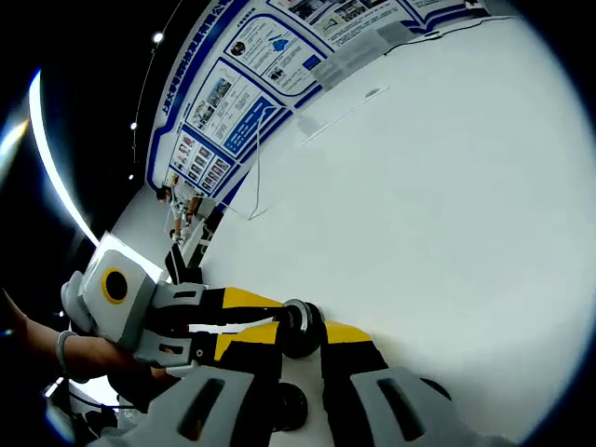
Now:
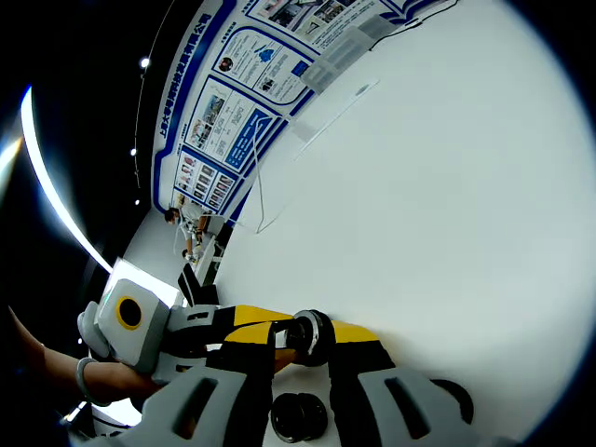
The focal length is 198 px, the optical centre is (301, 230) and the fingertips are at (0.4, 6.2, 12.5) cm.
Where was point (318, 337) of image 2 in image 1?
[306, 328]
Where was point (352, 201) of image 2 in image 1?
[351, 199]
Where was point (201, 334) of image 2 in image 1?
[187, 314]
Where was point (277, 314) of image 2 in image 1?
[267, 300]
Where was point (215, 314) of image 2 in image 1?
[203, 294]
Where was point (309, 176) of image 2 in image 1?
[309, 169]
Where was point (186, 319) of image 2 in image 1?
[172, 297]
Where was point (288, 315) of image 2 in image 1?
[277, 302]
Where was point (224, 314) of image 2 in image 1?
[213, 295]
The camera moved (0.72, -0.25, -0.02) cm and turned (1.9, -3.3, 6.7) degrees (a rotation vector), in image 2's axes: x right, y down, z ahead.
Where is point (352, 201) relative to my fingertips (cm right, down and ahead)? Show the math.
In image 1: (351, 199)
Lens distortion: small
With the camera's turn undone = (351, 199) rotated by (-1.9, 3.3, -6.7) degrees = (359, 199)
Parallax in x = 359 - 352 = 7 px, too small to triangulate
Estimated depth ≈ 18.7 cm
Right of the camera ≈ 5.0 cm
Down from the camera ≈ -2.8 cm
Offset = (right, down, depth) - fingertips = (5.0, -2.8, 18.7) - (0.4, 6.2, 12.5) = (4.6, -9.0, 6.2) cm
Between the fingers? no
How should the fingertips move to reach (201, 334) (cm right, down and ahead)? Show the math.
In image 1: (187, 314)
Lens distortion: significant, but it mostly cancels in the depth
With the camera's turn undone = (187, 314) rotated by (-1.9, 3.3, -6.7) degrees = (211, 331)
Parallax in x = 211 - 201 = 10 px
Pixels from centre = 211 - 301 = -90 px
Depth = (focal length × move right - pixels from centre × move ahead) / parallax = (198 × 0.72 - (-90) × (-0.02)) / 10 = (142.56 - 1.8) / 10 = 140.76 / 10 = 14.1 cm
Right of the camera ≈ -8.9 cm
Down from the camera ≈ 9.3 cm
Offset = (right, down, depth) - fingertips = (-8.9, 9.3, 14.1) - (0.4, 6.2, 12.5) = (-9.3, 3.1, 1.6) cm
Between the fingers? no
